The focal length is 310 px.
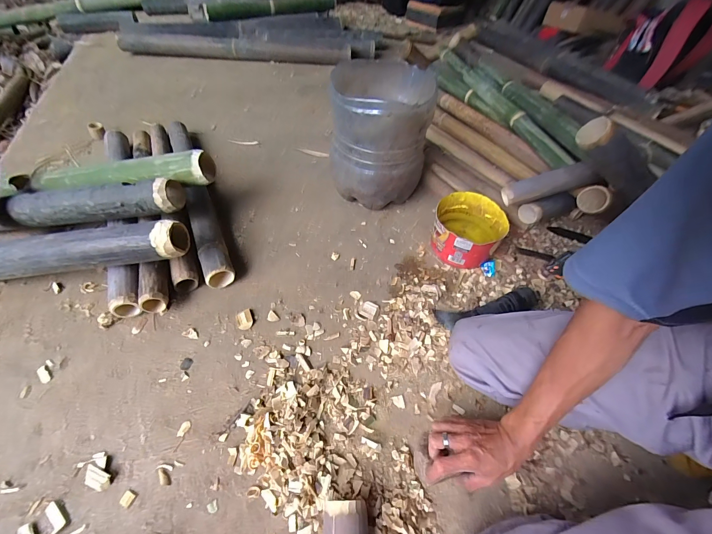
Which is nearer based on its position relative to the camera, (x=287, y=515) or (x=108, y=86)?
(x=287, y=515)

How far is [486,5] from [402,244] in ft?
4.50

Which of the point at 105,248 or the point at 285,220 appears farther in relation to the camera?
the point at 285,220

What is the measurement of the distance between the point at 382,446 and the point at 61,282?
69.2 cm

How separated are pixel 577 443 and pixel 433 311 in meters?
0.30

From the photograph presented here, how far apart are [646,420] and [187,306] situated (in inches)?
28.97

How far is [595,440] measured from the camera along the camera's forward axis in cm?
49.0

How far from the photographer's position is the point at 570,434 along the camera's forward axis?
492 mm

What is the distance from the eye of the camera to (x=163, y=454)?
0.45 metres

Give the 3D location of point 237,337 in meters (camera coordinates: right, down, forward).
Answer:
(-0.222, 0.133, 0.574)

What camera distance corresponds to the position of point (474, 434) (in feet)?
1.39

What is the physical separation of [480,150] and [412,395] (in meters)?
0.69

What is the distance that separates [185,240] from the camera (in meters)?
0.57

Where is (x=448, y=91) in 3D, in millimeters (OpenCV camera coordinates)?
(280, -532, 926)

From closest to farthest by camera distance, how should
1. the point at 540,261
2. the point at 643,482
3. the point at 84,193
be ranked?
the point at 643,482
the point at 84,193
the point at 540,261

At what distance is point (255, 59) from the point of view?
4.282 ft

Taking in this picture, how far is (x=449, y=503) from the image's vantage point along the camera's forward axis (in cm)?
43.8

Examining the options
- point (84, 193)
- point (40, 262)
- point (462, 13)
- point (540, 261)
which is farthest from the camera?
point (462, 13)

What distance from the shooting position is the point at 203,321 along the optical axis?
58.7 centimetres

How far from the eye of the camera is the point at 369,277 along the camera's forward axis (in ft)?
2.20

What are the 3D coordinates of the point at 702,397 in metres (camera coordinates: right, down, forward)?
(0.388, 0.146, 0.343)

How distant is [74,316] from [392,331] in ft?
1.97
